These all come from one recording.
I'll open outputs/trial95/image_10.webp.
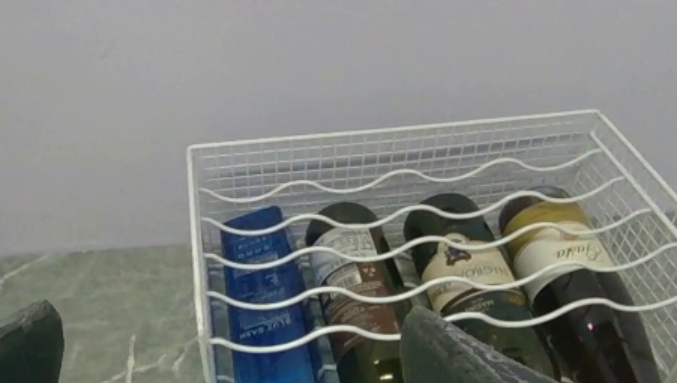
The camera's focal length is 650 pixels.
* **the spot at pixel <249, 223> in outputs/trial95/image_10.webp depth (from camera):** 0.584 m.
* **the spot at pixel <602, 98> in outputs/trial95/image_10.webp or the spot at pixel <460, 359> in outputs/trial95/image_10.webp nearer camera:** The spot at pixel <460, 359> in outputs/trial95/image_10.webp.
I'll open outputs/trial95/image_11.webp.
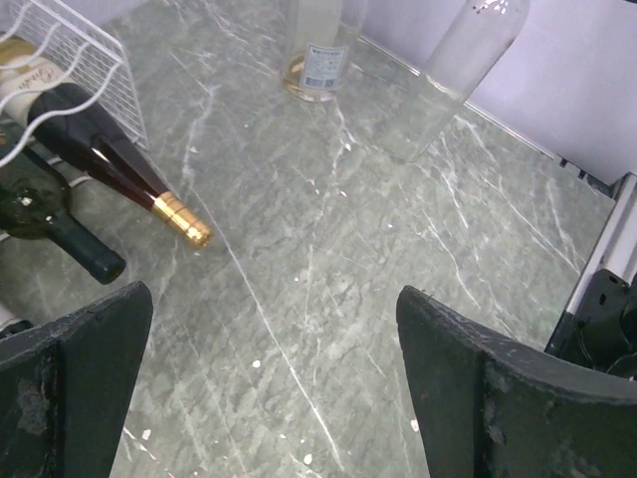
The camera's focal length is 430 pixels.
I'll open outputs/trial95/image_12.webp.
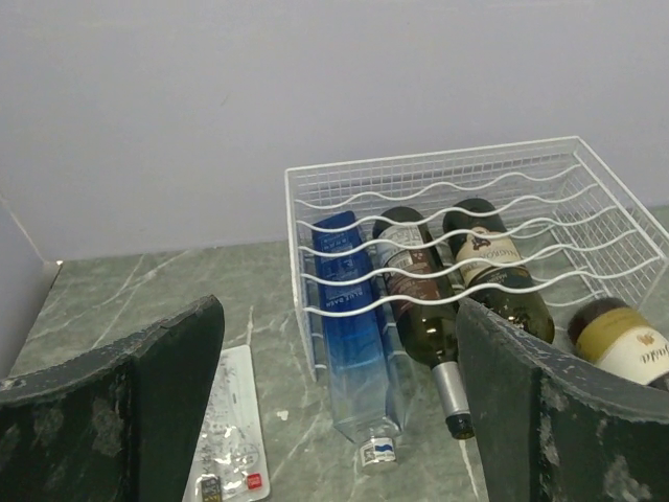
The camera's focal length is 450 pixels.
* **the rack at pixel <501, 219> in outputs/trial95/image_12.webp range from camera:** 0.562 m.
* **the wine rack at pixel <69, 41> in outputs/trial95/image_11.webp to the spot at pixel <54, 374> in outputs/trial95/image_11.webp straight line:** 0.444 m.
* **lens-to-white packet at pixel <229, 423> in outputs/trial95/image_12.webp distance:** 0.474 m.
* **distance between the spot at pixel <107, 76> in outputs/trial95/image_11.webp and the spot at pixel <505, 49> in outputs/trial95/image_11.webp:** 0.367 m.
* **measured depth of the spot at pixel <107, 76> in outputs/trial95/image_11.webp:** 0.391 m.
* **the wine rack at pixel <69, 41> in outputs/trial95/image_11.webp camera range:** 0.411 m.
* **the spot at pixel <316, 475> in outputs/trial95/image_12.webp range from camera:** 0.433 m.
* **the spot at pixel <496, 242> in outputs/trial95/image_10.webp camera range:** 0.573 m.
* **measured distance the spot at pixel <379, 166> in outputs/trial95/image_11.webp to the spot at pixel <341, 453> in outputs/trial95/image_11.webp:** 0.336 m.
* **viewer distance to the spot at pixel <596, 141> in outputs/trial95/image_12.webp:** 0.588 m.
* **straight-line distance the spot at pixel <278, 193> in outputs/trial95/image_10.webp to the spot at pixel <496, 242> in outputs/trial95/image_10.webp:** 0.196 m.
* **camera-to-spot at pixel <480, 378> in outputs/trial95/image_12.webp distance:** 0.120 m.
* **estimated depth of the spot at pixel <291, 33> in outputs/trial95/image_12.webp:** 0.484 m.
